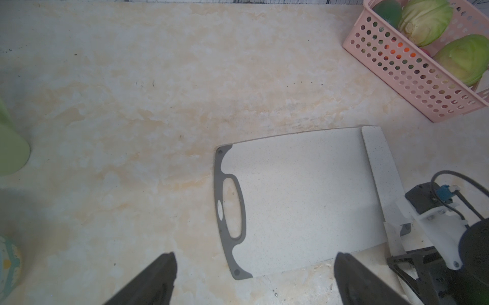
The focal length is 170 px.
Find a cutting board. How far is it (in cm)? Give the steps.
Pixel: (304, 197)
Edge pixels: (214, 216), (375, 184)
Size in pixels = √((375 − 214)² + (216 − 184)²) = 164 px
Physical size ≈ 29.1 cm
Depth = focal length × physical size / size in pixels = 170 × 29.1 / 164 = 30.2 cm
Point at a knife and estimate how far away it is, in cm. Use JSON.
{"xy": [381, 169], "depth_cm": 32.1}
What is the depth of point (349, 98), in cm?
35.5
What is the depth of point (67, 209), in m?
0.23
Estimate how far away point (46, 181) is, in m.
0.24
